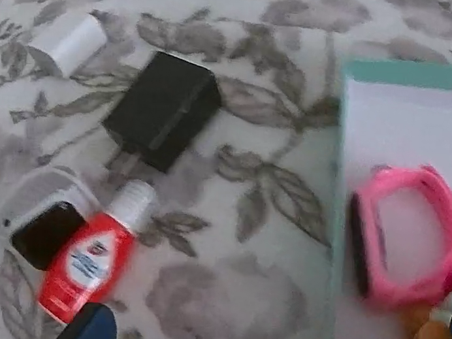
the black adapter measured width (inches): 2.2
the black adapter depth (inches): 7.3
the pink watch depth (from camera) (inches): 5.7
